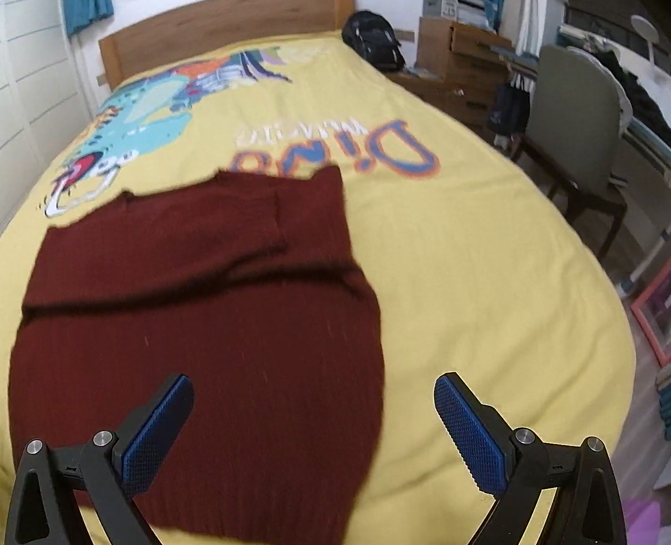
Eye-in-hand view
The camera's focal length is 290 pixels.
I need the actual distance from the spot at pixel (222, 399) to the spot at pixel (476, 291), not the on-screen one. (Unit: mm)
They're about 273 millimeters apart.
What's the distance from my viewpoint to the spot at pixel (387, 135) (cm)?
The spot at pixel (387, 135) sits about 52.9 centimeters away.
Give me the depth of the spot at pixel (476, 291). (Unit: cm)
29.0 centimeters, roughly.
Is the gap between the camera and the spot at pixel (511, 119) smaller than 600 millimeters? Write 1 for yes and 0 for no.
0
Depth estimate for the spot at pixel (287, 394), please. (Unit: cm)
Around 21.5 centimeters.
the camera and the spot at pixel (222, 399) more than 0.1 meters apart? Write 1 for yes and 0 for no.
1
